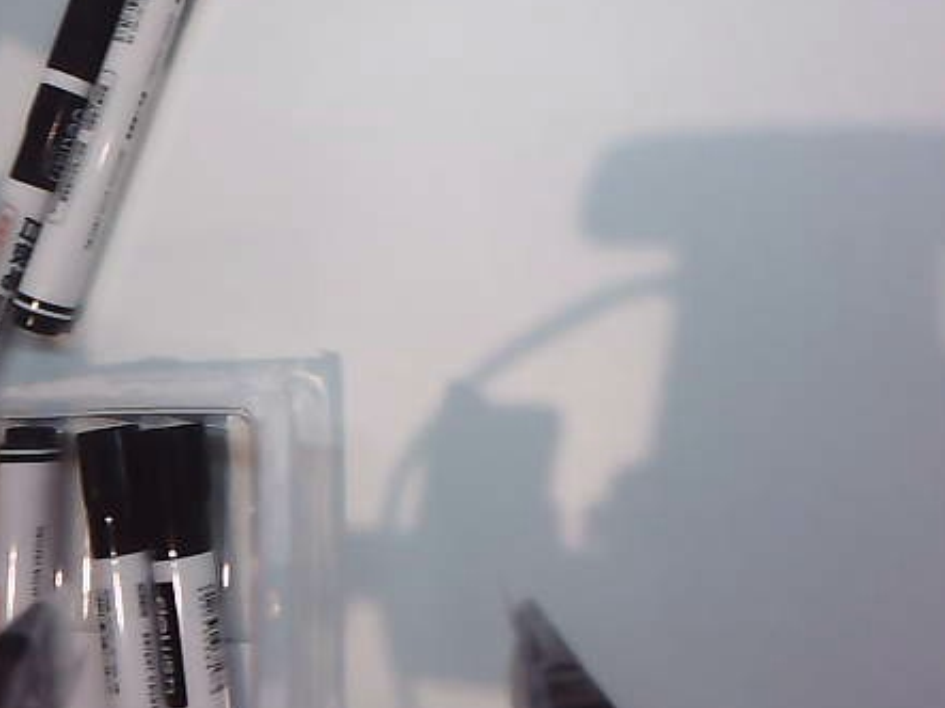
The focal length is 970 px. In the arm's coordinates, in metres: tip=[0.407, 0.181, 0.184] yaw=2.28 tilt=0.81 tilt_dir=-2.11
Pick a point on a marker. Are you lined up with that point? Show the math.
Marker: at (92, 184)
Where the gripper would land if lowered straight down: (536, 507)
Error right in the image ~ -0.118 m
Error up in the image ~ 0.081 m
Image right, in the arm's axes = (cos(yaw), sin(yaw)) = (cos(2.28), sin(2.28)) = (-0.651, 0.759)
Image up, in the arm's axes = (-sin(yaw), cos(yaw)) = (-0.759, -0.651)
Move = error right * image right + error up * image up = -0.118 * (-0.651, 0.759) + 0.081 * (-0.759, -0.651) = (0.015, -0.142) m
Goal = tip + move = (0.407, 0.181) + (0.015, -0.142) = (0.422, 0.039) m
Distance to move = sqrt(0.015**2 + (-0.142)**2) = 0.143 m
Lined up (within 0.02 m)? 0.143 >= 0.02, so no
